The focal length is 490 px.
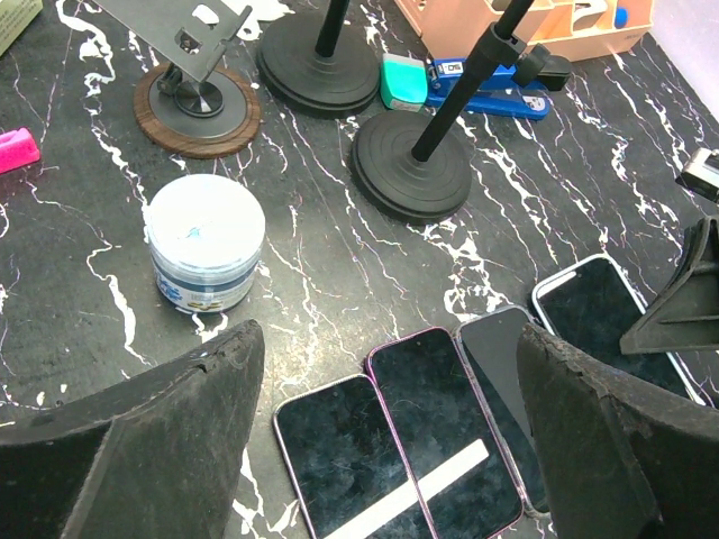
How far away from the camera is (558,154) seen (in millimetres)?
503

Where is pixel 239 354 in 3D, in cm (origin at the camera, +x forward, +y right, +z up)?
(12.9, -3.1, -2.2)

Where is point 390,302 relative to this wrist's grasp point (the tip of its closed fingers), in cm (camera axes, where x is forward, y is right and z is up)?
(22.5, 1.5, -0.6)

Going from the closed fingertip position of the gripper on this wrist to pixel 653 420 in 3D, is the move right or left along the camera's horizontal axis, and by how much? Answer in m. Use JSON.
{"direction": "right", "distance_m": 0.036}

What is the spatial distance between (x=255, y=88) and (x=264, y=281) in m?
0.179

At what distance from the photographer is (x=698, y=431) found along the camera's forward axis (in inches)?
2.51

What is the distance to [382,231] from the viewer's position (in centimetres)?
39.9

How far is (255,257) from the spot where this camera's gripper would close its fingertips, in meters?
0.162

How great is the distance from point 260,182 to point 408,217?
121mm

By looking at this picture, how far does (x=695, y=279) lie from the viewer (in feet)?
1.139

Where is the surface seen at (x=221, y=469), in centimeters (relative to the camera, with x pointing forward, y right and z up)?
(11.6, -3.2, -4.7)

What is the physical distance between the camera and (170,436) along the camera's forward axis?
0.297 feet

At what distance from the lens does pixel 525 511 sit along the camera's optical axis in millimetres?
332

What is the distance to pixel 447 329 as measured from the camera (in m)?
0.378

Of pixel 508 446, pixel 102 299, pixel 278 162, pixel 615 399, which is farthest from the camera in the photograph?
pixel 278 162

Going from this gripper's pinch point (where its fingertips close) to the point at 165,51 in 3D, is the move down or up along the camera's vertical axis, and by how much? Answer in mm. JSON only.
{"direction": "up", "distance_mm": 155}

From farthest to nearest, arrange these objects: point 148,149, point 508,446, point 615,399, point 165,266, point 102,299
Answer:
point 148,149, point 508,446, point 102,299, point 165,266, point 615,399

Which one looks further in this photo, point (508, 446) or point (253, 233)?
point (508, 446)

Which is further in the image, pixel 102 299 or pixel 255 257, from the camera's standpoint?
pixel 102 299

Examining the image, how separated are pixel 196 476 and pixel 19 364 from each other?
248 mm

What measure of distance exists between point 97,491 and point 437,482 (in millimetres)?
288

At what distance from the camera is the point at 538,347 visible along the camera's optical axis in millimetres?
123

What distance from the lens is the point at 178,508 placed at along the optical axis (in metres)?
0.093

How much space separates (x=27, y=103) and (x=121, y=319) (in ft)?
0.574

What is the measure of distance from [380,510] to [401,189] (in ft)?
0.788

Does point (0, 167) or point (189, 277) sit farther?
point (0, 167)

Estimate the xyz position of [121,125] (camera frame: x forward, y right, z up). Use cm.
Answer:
(37.1, -17.5, 10.7)
